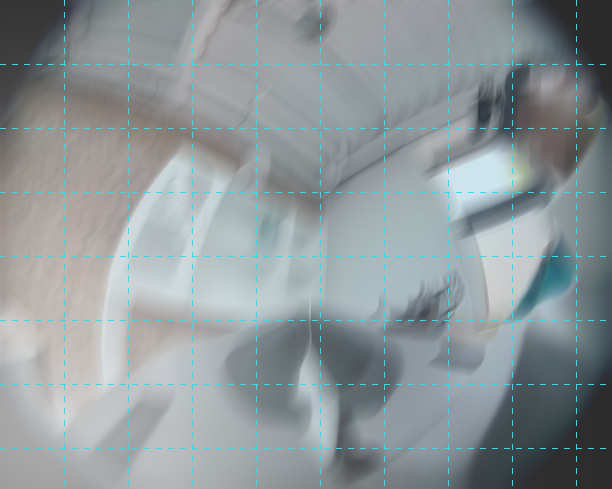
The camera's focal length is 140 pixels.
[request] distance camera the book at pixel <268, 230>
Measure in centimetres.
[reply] 76.7 cm.
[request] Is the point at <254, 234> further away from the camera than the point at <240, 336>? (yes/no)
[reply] Yes.
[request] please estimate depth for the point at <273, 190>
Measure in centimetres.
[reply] 123.8 cm.
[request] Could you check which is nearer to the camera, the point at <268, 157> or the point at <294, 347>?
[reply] The point at <294, 347>.
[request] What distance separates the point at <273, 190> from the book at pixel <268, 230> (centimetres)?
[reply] 62.8 cm.
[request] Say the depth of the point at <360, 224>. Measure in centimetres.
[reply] 118.8 cm.
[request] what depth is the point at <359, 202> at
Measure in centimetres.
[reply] 127.3 cm.
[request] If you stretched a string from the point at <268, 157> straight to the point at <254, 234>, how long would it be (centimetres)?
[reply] 80.5 cm.
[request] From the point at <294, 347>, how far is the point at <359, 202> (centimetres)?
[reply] 137.8 cm.
